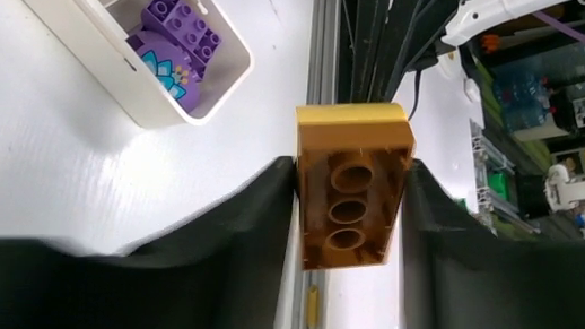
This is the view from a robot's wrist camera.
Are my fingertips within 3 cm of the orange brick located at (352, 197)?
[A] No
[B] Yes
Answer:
B
